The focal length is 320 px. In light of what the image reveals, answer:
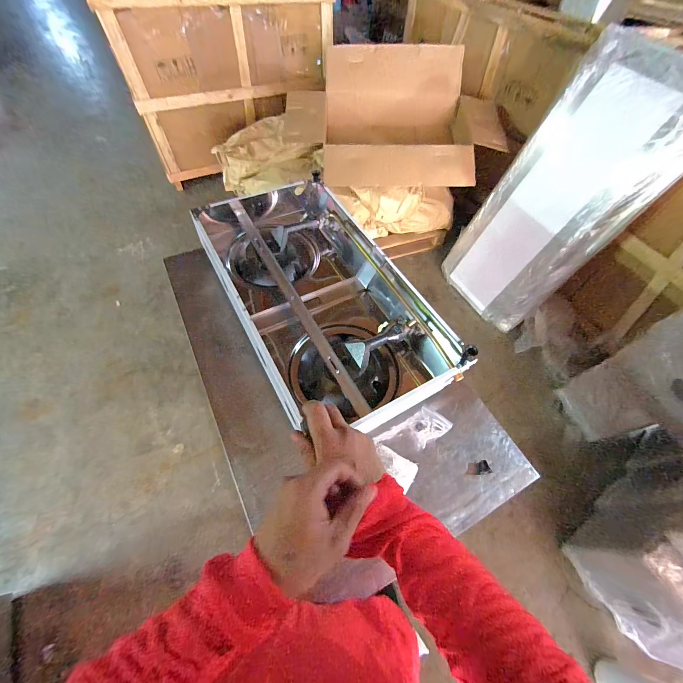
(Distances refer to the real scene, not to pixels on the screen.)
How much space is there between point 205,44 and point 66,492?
235.2 centimetres

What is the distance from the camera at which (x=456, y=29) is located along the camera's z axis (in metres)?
1.82

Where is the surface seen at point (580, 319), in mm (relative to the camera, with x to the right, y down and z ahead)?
(1290, -117, 1705)

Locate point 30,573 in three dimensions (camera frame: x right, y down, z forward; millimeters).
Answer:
(-1141, 853, 1159)

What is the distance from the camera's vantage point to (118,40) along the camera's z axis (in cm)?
158.8

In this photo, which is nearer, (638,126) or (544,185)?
(638,126)

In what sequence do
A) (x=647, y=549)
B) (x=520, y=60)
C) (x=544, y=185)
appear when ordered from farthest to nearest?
(x=520, y=60)
(x=544, y=185)
(x=647, y=549)

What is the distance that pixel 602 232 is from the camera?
1.36m

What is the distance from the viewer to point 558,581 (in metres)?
1.18

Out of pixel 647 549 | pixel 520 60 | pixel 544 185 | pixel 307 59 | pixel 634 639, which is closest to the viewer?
pixel 647 549

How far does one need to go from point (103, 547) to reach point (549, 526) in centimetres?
179.3

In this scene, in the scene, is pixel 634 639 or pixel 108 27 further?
pixel 108 27

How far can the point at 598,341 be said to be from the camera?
167.5 cm

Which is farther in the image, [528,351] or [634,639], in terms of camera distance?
[528,351]

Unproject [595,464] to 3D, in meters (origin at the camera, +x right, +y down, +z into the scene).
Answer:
(1.096, 0.532, 1.361)

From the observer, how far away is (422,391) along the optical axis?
0.66m

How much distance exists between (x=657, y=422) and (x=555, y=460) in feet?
1.43

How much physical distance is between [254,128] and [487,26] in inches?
54.81

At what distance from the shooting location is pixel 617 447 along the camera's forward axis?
1308 millimetres

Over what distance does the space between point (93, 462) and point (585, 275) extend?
8.132ft

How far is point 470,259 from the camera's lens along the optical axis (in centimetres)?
181.2

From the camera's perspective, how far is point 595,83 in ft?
4.13

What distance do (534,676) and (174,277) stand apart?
3.314 feet
